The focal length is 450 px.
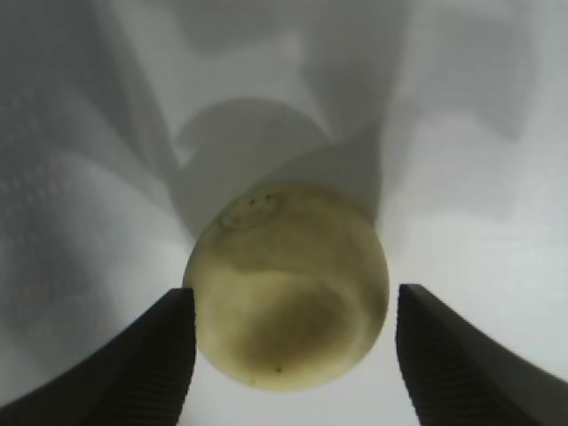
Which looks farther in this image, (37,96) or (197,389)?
(197,389)

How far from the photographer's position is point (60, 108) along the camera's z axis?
147 millimetres

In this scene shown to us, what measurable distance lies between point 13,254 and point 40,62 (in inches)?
3.03

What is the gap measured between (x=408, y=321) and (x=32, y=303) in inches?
6.00

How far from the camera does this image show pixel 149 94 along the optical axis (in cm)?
14.1

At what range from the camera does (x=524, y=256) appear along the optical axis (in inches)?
5.81

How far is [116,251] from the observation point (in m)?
0.168

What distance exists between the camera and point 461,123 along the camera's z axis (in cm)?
13.3

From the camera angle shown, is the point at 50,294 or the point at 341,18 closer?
the point at 341,18

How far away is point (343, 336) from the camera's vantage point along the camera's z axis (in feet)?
0.408

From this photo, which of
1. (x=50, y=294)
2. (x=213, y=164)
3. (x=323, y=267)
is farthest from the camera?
(x=50, y=294)

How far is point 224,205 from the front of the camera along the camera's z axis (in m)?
0.154

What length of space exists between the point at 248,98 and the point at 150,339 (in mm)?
77

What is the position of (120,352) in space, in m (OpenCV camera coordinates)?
(-0.032, 0.028, 0.087)

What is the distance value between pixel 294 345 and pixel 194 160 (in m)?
0.066

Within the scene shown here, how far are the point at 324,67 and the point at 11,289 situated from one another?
5.94 inches

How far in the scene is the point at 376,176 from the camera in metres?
0.143

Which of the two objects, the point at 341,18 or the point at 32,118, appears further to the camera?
the point at 32,118

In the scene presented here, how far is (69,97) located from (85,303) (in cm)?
8.2

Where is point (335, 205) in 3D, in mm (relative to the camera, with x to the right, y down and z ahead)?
(15, 1, 138)

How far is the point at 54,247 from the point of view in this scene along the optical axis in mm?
172

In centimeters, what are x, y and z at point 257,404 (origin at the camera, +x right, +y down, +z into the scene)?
(-1.2, 8.6, 19.5)

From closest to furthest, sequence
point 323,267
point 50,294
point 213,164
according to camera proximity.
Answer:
point 323,267, point 213,164, point 50,294
